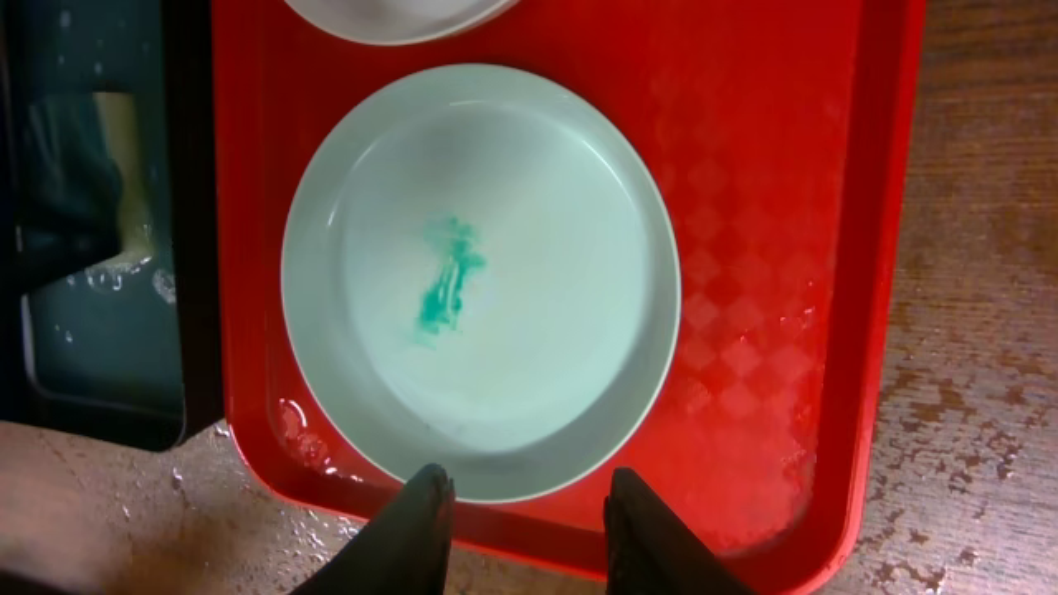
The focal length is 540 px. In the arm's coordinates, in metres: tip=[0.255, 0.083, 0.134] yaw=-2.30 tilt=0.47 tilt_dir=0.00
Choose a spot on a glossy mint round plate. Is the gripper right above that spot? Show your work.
Glossy mint round plate: pixel (496, 180)
Spot straight below the gripper: (632, 354)
Gap right in the picture ≈ -0.061 m
Gap up in the picture ≈ 0.073 m
Picture right, in the arm's axes = (cos(yaw), sin(yaw)) = (cos(-2.30), sin(-2.30)) = (-0.666, -0.746)
Picture up, in the arm's axes = (-sin(yaw), cos(yaw)) = (0.746, -0.666)
Move = gap right × picture right + gap up × picture up = -0.061 × (-0.666, -0.746) + 0.073 × (0.746, -0.666) = (0.095, -0.003) m
Target = tip + move = (0.255, 0.083) + (0.095, -0.003) = (0.350, 0.080) m
Distance to move = √(0.095² + (-0.003)²) = 0.095 m
Lined up (within 0.02 m)? 0.095 ≥ 0.02, so no
